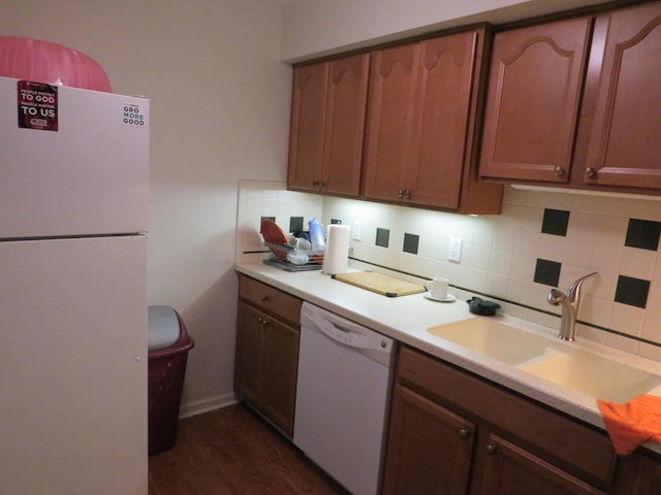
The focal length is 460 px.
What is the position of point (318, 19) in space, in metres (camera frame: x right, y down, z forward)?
(-0.06, -1.22, 2.46)

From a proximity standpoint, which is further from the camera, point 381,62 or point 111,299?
point 381,62

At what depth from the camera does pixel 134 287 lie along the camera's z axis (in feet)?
5.33

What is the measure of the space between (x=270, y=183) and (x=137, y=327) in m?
1.40

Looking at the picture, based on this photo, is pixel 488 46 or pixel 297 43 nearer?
pixel 488 46

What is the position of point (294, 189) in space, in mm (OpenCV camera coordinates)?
(-220, -360, 2838)

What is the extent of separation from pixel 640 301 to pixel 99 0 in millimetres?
2626

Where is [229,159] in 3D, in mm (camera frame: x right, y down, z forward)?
(-580, -509, 2650)

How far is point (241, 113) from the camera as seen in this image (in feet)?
8.71

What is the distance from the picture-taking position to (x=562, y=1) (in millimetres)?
1531

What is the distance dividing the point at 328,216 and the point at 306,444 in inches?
55.8

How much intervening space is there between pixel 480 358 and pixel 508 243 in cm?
72

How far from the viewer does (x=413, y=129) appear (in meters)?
2.08

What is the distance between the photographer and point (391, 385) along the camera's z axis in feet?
5.93

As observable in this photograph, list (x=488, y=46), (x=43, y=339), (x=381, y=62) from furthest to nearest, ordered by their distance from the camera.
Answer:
(x=381, y=62)
(x=488, y=46)
(x=43, y=339)

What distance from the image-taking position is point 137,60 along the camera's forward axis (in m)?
2.29

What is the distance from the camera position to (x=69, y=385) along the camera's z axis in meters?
1.55

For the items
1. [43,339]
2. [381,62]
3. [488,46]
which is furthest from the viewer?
[381,62]

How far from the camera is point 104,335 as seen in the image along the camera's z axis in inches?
62.6

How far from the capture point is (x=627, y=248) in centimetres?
170

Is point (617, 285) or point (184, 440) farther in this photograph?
point (184, 440)

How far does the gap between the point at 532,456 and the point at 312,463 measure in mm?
1261

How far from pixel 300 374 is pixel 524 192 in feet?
4.42
